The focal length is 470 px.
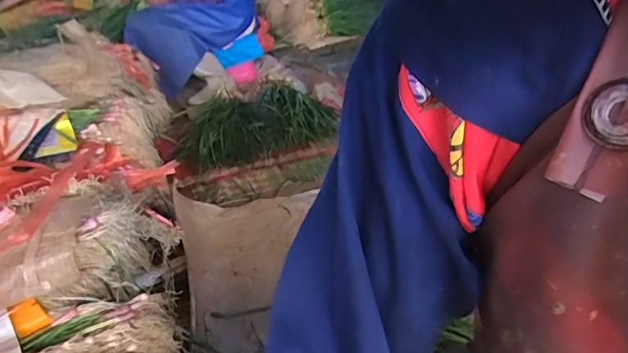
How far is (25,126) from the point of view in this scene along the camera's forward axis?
1.02 metres

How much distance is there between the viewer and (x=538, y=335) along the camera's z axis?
0.23m

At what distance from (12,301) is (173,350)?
0.719ft

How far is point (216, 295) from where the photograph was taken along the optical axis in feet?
3.38

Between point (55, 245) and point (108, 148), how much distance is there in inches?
17.96

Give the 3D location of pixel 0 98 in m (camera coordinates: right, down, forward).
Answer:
(-0.632, -0.158, 0.949)

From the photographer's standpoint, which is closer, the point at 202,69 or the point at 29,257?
the point at 29,257

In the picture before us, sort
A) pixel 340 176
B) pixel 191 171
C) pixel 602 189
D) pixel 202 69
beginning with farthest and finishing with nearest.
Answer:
pixel 202 69
pixel 191 171
pixel 340 176
pixel 602 189

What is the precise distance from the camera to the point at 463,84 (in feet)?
0.68

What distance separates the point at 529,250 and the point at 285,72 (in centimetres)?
208.0

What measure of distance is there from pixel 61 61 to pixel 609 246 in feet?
3.93

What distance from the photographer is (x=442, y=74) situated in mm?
210

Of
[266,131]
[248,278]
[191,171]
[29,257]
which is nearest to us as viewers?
[29,257]

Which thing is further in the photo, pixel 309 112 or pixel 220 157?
pixel 309 112

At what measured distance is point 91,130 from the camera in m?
1.12

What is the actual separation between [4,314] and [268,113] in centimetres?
127.7

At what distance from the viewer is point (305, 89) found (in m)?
2.21

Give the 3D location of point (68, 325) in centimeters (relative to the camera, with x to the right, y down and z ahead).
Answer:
(-33.7, 20.4, 64.7)

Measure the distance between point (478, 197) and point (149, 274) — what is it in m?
0.84

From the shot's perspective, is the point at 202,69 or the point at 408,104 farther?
the point at 202,69

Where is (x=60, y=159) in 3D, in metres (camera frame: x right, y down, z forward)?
(-0.540, -0.036, 1.002)

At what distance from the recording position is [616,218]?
0.607 feet

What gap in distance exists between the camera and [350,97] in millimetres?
275
